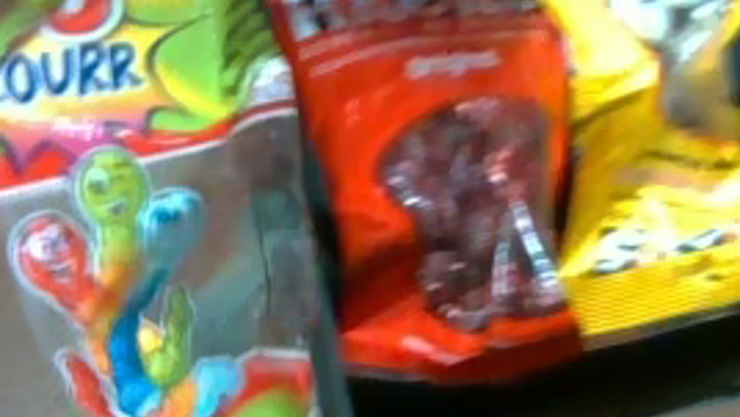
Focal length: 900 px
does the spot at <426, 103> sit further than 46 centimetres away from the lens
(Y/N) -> N
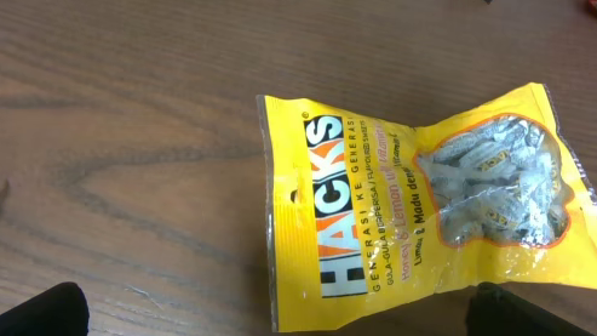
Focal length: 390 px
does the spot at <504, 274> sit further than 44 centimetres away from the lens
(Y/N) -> N
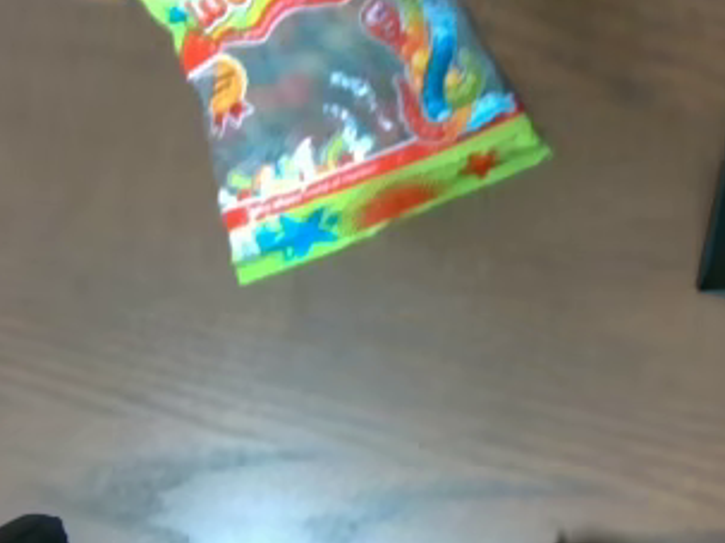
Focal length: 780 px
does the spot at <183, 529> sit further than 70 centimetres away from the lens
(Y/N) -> N
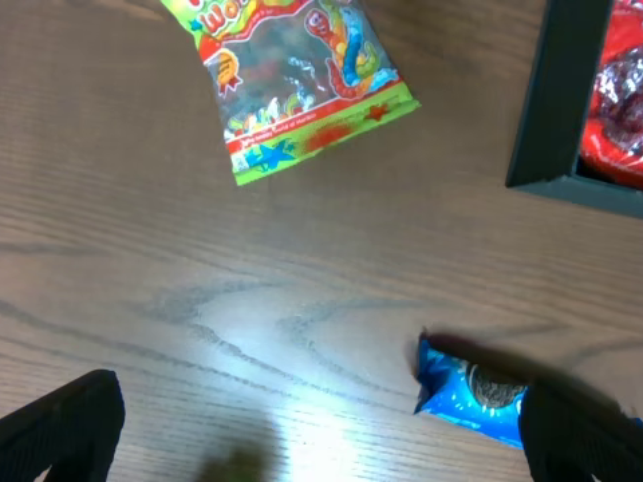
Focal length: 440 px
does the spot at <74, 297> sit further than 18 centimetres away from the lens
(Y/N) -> Y
